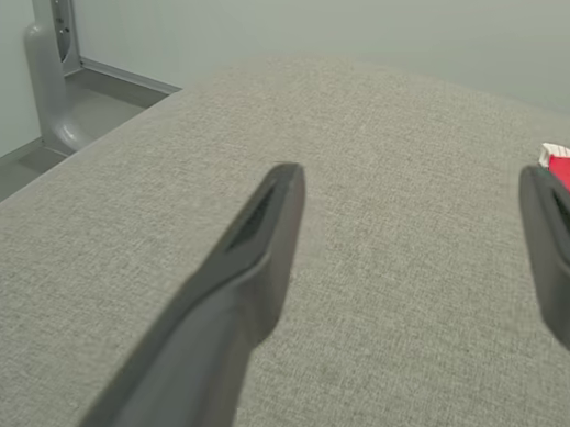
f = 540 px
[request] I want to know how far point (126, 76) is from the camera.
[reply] 106.9 centimetres
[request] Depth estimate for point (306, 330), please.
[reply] 25.5 centimetres
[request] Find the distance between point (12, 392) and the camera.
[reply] 24.1 centimetres
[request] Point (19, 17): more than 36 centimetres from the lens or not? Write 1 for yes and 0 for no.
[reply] 1
